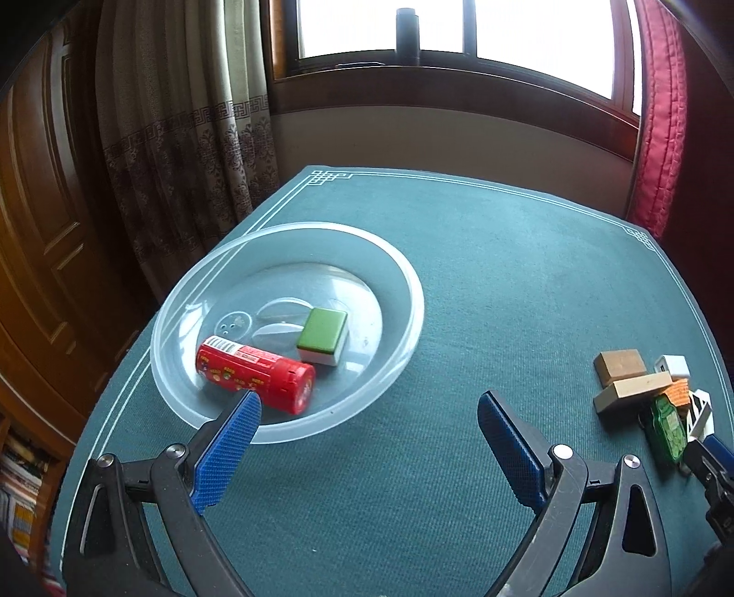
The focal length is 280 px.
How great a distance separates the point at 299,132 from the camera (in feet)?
2.222

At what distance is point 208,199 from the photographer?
0.707 m

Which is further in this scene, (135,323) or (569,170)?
(135,323)

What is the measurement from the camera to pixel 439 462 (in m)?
0.151

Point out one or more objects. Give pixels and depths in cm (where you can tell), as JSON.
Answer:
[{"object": "red canister", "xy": [257, 378], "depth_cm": 16.4}, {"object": "clear bowl", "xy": [404, 285]}, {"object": "window", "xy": [453, 27]}]

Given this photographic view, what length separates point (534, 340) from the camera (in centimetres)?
20.9

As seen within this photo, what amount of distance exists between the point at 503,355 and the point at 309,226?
0.221 meters

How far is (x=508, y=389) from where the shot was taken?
0.597ft

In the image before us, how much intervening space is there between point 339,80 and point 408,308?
0.703 metres

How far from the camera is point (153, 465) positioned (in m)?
0.055

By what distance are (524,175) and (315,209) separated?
0.571 m

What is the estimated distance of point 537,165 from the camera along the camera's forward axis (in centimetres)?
56.2

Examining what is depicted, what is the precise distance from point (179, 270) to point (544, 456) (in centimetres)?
107.2

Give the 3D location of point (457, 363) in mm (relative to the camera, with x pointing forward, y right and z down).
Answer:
(200, 68, 40)

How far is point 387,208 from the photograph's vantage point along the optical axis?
374 millimetres

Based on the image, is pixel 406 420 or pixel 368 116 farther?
pixel 368 116

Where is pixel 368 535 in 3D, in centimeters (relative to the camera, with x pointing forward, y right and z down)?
(12.1, 0.1, 12.6)

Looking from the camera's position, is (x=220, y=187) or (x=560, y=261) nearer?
(x=560, y=261)
